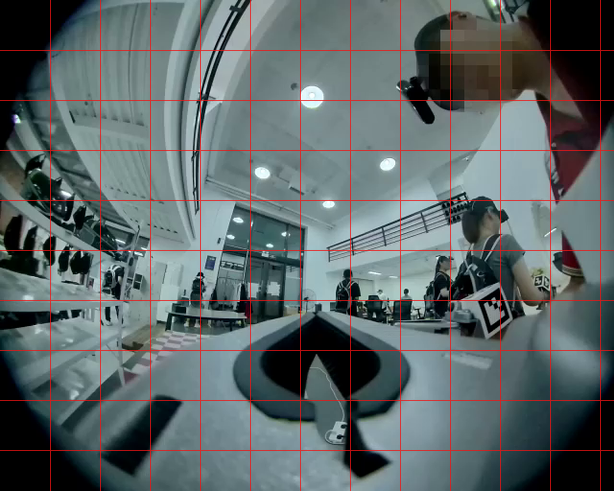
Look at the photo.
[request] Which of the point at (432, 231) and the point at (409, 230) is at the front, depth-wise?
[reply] The point at (432, 231)
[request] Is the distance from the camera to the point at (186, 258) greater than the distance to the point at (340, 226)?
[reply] No
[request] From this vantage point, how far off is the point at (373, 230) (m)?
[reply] 5.26 m
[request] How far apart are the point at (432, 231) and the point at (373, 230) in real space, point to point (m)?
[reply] 2.08 m
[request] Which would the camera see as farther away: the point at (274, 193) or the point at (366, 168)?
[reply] The point at (274, 193)
